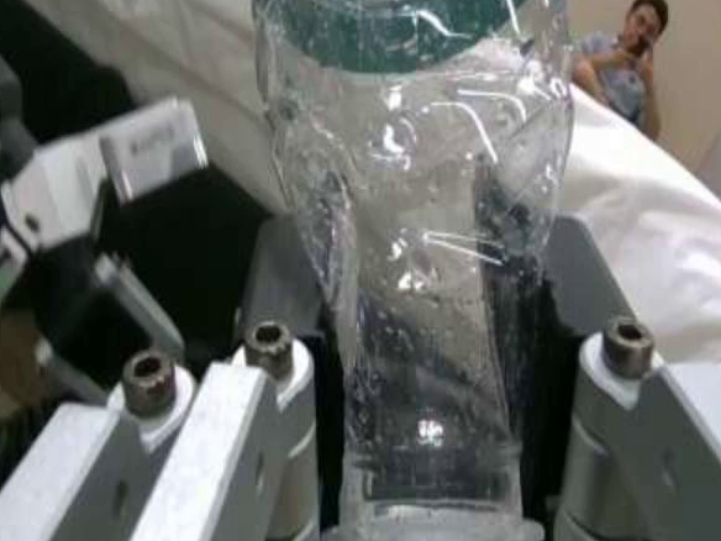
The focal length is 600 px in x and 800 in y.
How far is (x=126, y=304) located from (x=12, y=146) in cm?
6.9

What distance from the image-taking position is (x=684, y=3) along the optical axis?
314.0 centimetres

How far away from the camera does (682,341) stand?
0.52 meters

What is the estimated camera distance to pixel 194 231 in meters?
0.63

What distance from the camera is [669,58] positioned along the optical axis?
3.19m

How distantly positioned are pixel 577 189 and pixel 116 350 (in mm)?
426

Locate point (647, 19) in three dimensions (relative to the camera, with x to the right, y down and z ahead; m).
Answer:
(1.472, -0.970, 3.029)

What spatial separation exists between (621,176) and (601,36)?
9.552ft

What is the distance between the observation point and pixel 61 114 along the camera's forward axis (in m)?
0.65

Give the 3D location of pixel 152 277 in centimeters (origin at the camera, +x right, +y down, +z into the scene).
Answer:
(-23.0, 0.5, 66.3)

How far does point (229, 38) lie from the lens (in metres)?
0.57

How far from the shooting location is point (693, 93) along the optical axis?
3.22 metres

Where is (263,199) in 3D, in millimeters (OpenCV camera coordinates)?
(-99, -55, 610)

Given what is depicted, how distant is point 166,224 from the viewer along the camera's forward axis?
644 mm

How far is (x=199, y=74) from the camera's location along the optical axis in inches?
23.20

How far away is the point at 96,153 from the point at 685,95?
3574mm
